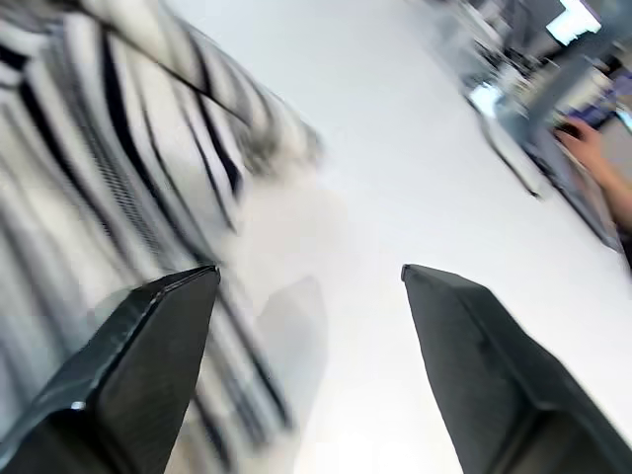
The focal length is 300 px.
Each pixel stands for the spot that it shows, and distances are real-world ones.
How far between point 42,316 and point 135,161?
2.28 inches

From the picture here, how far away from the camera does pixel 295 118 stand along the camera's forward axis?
16.5 cm

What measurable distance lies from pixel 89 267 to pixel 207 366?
0.04m

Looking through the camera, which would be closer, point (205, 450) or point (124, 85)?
point (205, 450)

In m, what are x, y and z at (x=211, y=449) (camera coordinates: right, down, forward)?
(-0.028, 0.054, 0.083)

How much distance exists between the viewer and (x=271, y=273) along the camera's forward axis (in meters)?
0.12

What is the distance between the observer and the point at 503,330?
0.197ft

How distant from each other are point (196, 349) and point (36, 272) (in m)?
0.05

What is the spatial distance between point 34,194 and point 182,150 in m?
0.05

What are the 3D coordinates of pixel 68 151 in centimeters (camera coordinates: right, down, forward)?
(-7.9, -3.3, 9.6)

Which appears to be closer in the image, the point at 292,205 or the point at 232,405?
the point at 232,405

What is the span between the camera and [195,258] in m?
0.11

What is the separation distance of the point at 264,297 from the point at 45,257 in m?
0.07

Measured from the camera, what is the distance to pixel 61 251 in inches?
3.29

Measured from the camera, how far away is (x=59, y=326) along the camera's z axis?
75mm

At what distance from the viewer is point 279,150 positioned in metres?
0.15

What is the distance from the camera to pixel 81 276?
8.3 cm

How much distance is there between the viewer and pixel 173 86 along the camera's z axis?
12.2 centimetres

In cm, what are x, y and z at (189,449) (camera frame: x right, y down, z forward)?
(-3.4, 5.3, 8.1)

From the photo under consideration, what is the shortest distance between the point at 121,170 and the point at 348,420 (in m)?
0.12

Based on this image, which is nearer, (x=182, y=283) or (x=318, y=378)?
(x=182, y=283)
